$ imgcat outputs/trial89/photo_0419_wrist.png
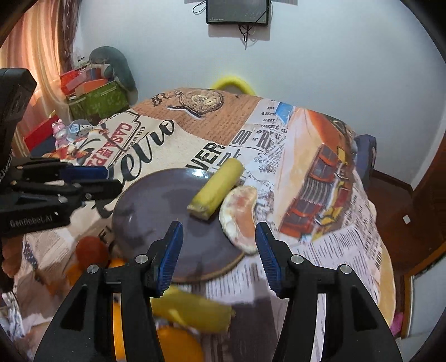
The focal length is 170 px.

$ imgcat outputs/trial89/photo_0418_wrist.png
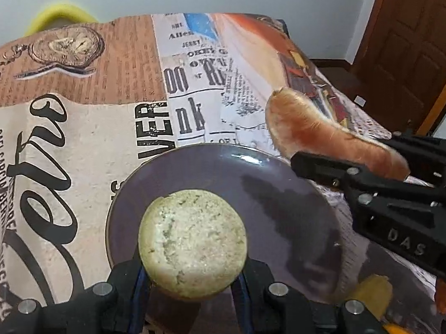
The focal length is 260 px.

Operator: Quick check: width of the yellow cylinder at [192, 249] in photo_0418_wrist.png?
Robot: 0.039 m, roughly.
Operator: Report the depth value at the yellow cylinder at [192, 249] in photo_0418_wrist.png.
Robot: Looks like 0.086 m.
